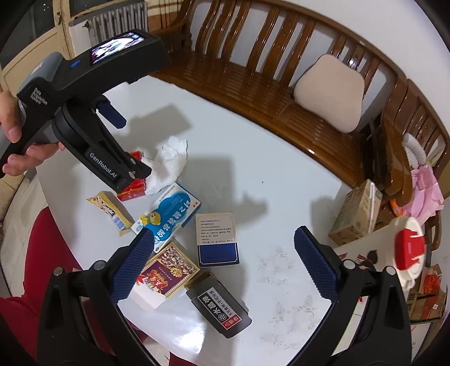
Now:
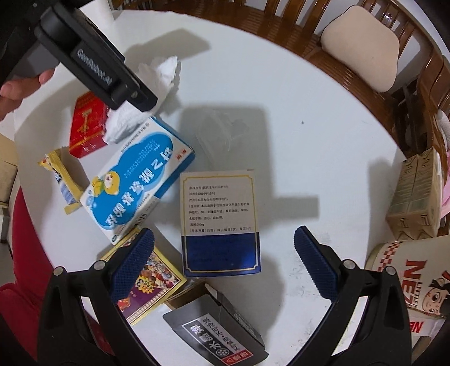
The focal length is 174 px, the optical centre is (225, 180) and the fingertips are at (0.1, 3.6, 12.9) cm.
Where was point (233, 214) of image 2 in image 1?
[223, 234]
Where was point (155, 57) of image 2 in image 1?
[170, 137]
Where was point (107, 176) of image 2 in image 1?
[152, 214]
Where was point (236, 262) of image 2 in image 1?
[225, 258]
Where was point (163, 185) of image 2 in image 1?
[186, 220]
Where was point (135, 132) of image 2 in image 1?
[167, 190]
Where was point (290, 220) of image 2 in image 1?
[255, 236]
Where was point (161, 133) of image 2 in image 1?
[182, 192]
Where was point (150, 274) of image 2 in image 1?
[180, 266]
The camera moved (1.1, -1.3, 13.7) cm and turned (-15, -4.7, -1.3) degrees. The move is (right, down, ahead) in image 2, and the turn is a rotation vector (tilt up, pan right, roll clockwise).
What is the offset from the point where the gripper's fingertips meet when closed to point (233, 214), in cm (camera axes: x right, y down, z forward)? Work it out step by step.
In image 1: (223, 234)
Lens distortion: too large to triangulate
Depth ≈ 13.0 cm
Right of the camera = (x − centre x) × depth / focal length = (233 − 225) × 13.0 / 174 = 0.6 cm
Down from the camera = (y − centre y) × depth / focal length = (214 − 180) × 13.0 / 174 = 2.5 cm
Offset = (right, down, depth) − fingertips = (0.6, 2.5, 13.0) − (0.1, 3.6, 12.9) = (0.5, -1.1, 0.1) cm
Between the fingers? maybe
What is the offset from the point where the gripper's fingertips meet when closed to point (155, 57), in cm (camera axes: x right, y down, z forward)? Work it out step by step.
In image 1: (170, 137)
Lens distortion: too large to triangulate
Depth ≈ 19.6 cm
Right of the camera ≈ -10.4 cm
Down from the camera ≈ -18.5 cm
Offset = (right, down, depth) − fingertips = (-10.4, -18.5, 19.6) − (0.1, 3.6, 12.9) = (-10.5, -22.1, 6.7) cm
Between the fingers? no
